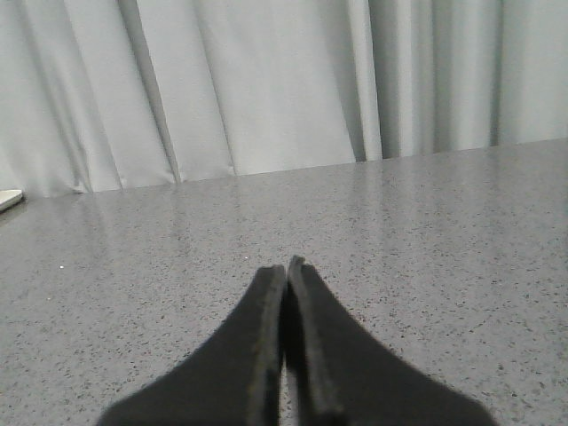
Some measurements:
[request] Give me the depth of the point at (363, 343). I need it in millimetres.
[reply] Approx. 78 mm.
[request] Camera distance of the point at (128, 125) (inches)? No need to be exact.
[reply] Approx. 26 in.
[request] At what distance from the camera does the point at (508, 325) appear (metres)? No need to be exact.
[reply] Approx. 0.27 m.
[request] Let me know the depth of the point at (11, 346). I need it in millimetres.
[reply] Approx. 308 mm.
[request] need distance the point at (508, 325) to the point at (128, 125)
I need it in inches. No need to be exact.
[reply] Approx. 23 in.
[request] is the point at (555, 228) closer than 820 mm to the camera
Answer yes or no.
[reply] Yes.
